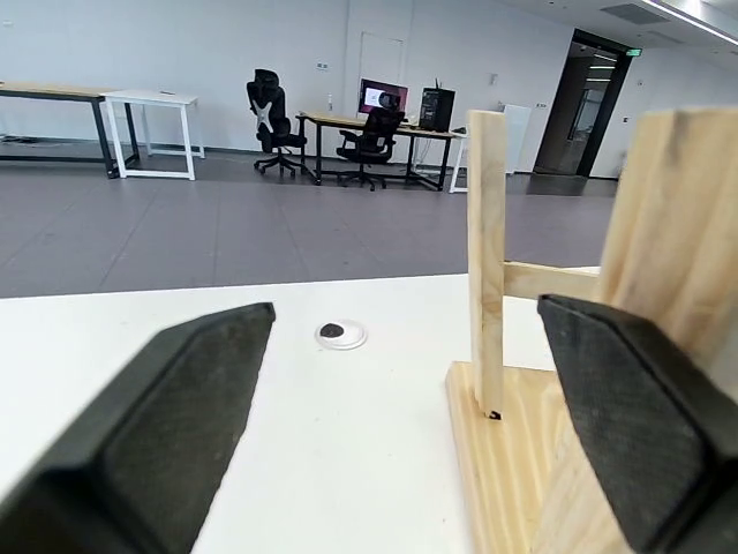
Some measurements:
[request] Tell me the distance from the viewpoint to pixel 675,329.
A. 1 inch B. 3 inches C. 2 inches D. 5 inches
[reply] B
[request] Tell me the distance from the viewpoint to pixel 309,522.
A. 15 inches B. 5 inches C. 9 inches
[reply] C
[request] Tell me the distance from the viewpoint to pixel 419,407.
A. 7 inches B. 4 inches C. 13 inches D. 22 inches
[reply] C
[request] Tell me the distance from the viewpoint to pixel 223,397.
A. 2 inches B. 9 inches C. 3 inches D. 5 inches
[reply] C
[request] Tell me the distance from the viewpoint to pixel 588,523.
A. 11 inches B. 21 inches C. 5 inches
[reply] C
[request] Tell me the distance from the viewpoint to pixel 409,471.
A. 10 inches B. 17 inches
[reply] A
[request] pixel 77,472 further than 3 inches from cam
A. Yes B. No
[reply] B
